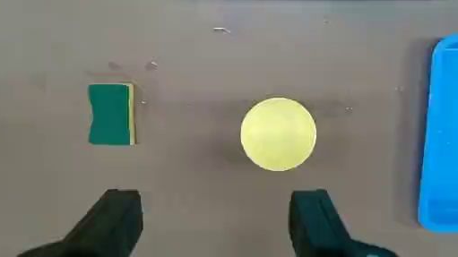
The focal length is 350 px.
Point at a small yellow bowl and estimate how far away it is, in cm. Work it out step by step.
Pixel: (278, 127)
Endpoints: (241, 134), (315, 134)
Span in the image = 315 − 241 = 74 px
Real span ≈ 11.7 cm
Distance = focal length × real span / span in the image = 350 × 11.7 / 74 = 55.3 cm
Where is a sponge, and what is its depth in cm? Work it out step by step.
Pixel: (110, 98)
Endpoints: (111, 83), (112, 144)
Span in the image = √((112 − 111)² + (144 − 83)²) = 61 px
Real span ≈ 10.7 cm
Distance = focal length × real span / span in the image = 350 × 10.7 / 61 = 61.4 cm
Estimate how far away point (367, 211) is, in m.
0.606
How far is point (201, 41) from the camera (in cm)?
56.9
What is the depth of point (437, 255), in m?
0.614
